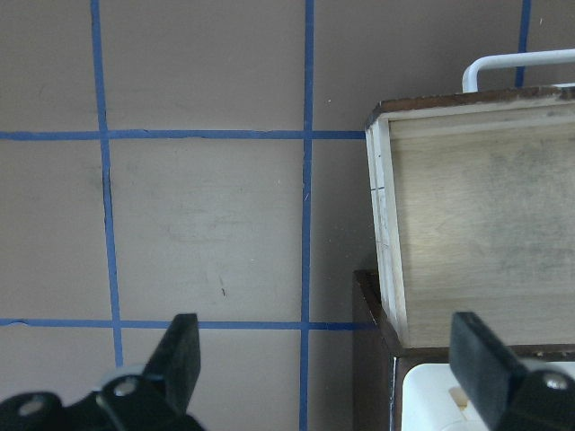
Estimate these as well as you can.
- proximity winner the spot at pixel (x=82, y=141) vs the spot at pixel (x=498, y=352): the spot at pixel (x=498, y=352)
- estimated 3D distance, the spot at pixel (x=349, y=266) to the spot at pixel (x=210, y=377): 231 mm
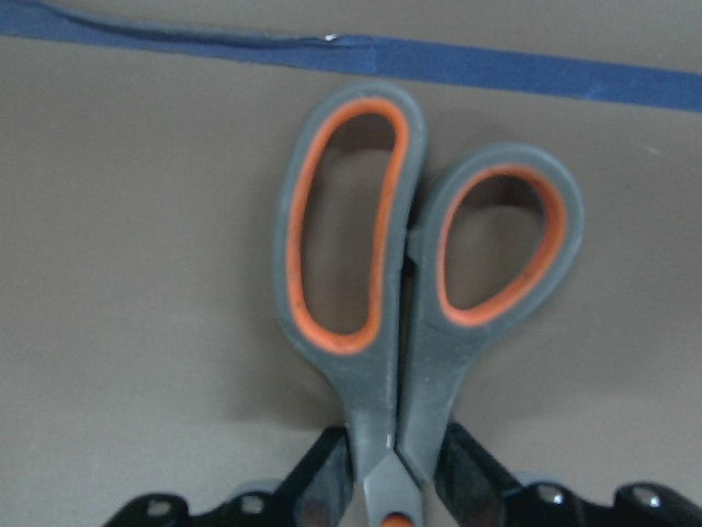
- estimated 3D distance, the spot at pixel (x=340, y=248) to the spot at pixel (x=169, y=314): 50 mm
